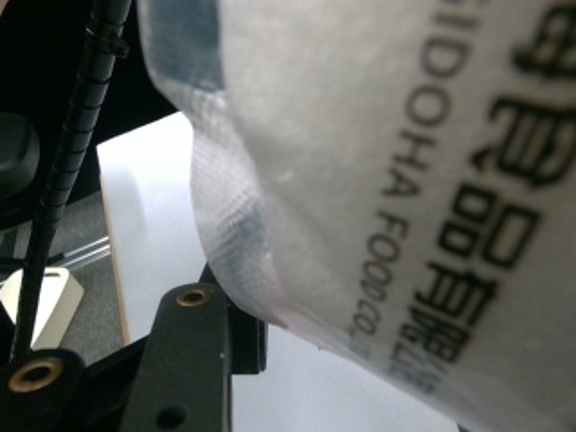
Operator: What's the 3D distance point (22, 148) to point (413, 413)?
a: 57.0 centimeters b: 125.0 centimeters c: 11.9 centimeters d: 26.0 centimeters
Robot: d
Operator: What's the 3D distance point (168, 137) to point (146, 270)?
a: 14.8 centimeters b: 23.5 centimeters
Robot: a
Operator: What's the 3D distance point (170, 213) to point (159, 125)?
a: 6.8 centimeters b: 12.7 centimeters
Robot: b
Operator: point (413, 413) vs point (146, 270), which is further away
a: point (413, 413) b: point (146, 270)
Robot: b
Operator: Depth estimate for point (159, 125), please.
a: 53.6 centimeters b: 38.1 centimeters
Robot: b
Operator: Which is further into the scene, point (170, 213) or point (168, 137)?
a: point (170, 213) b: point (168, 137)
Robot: b
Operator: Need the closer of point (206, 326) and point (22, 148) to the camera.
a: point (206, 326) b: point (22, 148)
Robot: a
